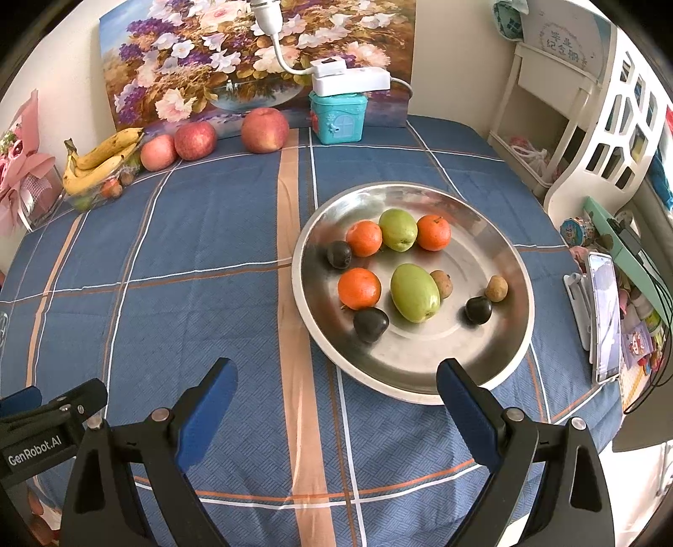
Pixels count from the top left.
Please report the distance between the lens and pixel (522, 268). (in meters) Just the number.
0.217
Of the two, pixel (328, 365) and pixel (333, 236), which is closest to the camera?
pixel (328, 365)
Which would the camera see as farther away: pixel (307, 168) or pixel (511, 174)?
pixel (511, 174)
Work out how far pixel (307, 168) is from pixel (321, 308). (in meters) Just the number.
0.212
